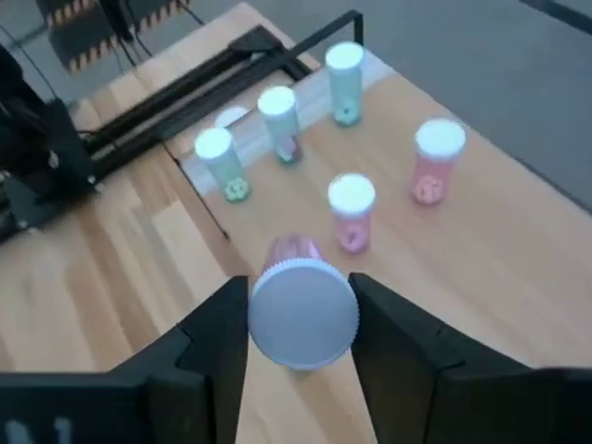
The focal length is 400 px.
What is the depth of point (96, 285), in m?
0.479
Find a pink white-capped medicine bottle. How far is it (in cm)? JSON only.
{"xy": [349, 191], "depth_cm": 22.5}
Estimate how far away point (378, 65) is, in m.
0.343
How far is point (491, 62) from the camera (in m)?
1.521
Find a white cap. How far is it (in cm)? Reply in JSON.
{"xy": [304, 312], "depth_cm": 9.2}
